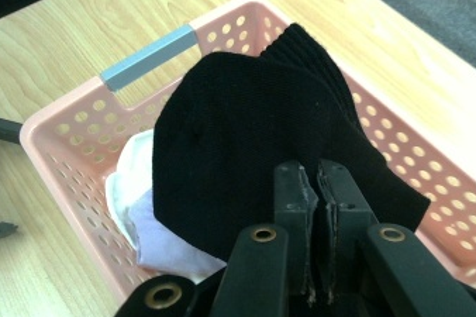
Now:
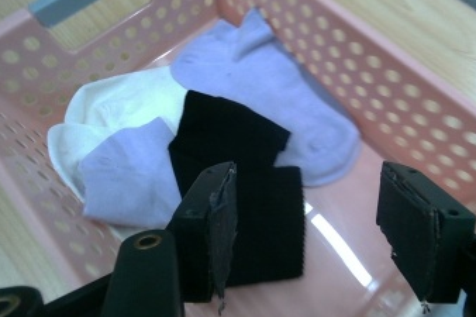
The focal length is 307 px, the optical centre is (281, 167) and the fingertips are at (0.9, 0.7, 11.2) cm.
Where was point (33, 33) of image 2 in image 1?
[101, 96]
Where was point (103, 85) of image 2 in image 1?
[149, 134]
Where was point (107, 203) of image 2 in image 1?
[158, 252]
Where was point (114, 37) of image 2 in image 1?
[165, 95]
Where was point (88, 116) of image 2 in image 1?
[135, 162]
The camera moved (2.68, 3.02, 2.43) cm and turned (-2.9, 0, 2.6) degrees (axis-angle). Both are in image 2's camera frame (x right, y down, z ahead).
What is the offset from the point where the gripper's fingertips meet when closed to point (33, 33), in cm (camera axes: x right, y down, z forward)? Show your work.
Same point in image 1: (101, 96)
Lens distortion: small
Without the rotation = (101, 96) rotated by (2.9, 0, -2.6) degrees = (95, 88)
Parallax in x = 95 - 33 = 62 px
Pixels from centre = 95 - 281 = -186 px
Depth = (focal length * move right - pixels from centre * move ahead) / parallax = (307 * 2.68 - (-186) * 2.43) / 62 = (822.76 - (-451.98)) / 62 = 1274.74 / 62 = 20.6 cm
Right of the camera ≈ -16.8 cm
Down from the camera ≈ -9.1 cm
Offset = (right, down, depth) - fingertips = (-16.8, -9.1, 20.6) - (0.9, 0.7, 11.2) = (-17.7, -9.8, 9.4) cm
Between the fingers? no
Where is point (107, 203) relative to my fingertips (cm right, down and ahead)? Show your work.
Same point in image 1: (158, 252)
Lens distortion: small
Without the rotation = (158, 252) rotated by (2.9, 0, -2.6) degrees = (163, 241)
Parallax in x = 163 - 107 = 56 px
Pixels from centre = 163 - 281 = -118 px
Depth = (focal length * move right - pixels from centre * move ahead) / parallax = (307 * 2.68 - (-118) * 2.43) / 56 = (822.76 - (-286.74)) / 56 = 1109.5 / 56 = 19.8 cm
Right of the camera = (x - centre x) * depth / focal length = (107 - 281) * 19.8 / 307 = -11.2 cm
Down from the camera = (y - centre y) * depth / focal length = (203 - 167) * 19.8 / 307 = 2.3 cm
Offset = (right, down, depth) - fingertips = (-11.2, 2.3, 19.8) - (0.9, 0.7, 11.2) = (-12.1, 1.6, 8.6) cm
Between the fingers? no
